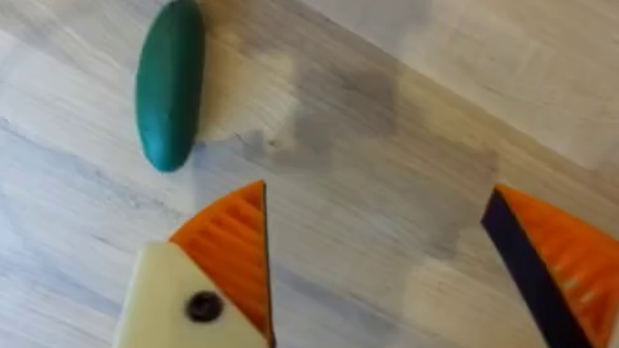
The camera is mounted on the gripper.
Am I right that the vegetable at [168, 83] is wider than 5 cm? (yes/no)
No.
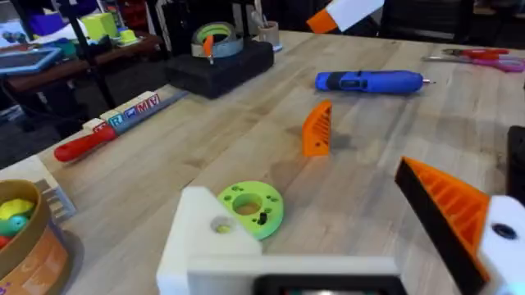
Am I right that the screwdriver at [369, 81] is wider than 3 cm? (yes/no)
Yes.
